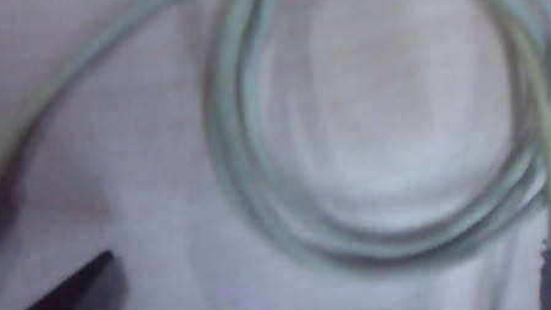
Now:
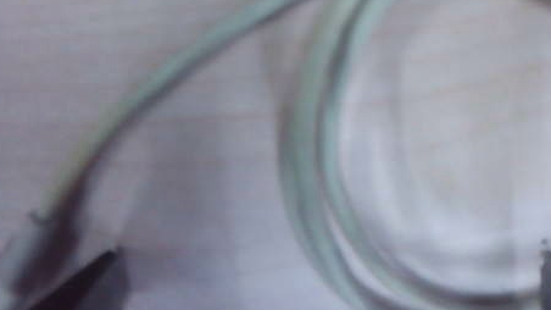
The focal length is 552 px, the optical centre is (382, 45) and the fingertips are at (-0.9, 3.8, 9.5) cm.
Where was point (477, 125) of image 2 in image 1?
[377, 80]
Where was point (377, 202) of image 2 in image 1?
[296, 156]
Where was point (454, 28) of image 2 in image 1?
out of view
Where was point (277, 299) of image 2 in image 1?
[210, 251]
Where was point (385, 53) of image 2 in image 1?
[294, 19]
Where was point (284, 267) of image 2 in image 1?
[215, 221]
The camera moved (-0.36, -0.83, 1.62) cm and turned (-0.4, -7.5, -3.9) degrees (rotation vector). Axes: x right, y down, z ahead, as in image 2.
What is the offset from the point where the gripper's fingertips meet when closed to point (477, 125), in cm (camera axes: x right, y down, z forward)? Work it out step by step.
In image 1: (377, 80)
Lens distortion: small
Without the rotation = (377, 80) rotated by (0.4, 7.5, 3.9) degrees = (447, 78)
Shift in y = 78 − 125 = -47 px
Pixels from centre = 78 − 45 = 33 px
Depth = (focal length × move down − pixels from centre × move ahead) / shift = (552 × (-0.83) − 33 × 1.62) / (-47) = (-458.16 − 53.46) / (-47) = -511.62 / (-47) = 10.9 cm
Right of the camera = (x − centre x) × depth / focal length = (477 − 382) × 10.9 / 552 = 1.9 cm
Down from the camera = (y − centre y) × depth / focal length = (125 − 45) × 10.9 / 552 = 1.6 cm
Offset = (right, down, depth) − fingertips = (1.9, 1.6, 10.9) − (-0.9, 3.8, 9.5) = (2.8, -2.2, 1.4) cm
Between the fingers? no
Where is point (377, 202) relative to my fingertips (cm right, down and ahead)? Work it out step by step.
In image 1: (296, 156)
Lens distortion: small
Without the rotation = (296, 156) rotated by (0.4, 7.5, 3.9) degrees = (362, 147)
Shift in y = 147 − 202 = -55 px
Pixels from centre = 147 − 45 = 102 px
Depth = (focal length × move down − pixels from centre × move ahead) / shift = (552 × (-0.83) − 102 × 1.62) / (-55) = (-458.16 − 165.24) / (-55) = -623.4 / (-55) = 11.3 cm
Right of the camera = (x − centre x) × depth / focal length = (377 − 382) × 11.3 / 552 = -0.1 cm
Down from the camera = (y − centre y) × depth / focal length = (202 − 45) × 11.3 / 552 = 3.2 cm
Offset = (right, down, depth) − fingertips = (-0.1, 3.2, 11.3) − (-0.9, 3.8, 9.5) = (0.8, -0.6, 1.8) cm
Between the fingers? no
